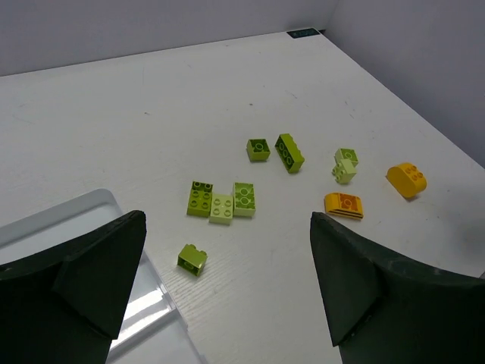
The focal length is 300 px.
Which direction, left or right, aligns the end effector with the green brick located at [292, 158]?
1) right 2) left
1)
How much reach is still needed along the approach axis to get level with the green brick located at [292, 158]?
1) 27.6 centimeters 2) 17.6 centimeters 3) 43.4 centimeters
1)
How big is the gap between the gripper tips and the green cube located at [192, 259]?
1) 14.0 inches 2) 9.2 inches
2)
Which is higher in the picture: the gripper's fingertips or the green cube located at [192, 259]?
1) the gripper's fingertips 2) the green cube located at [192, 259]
1)
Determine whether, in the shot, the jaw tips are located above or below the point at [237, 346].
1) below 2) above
2)
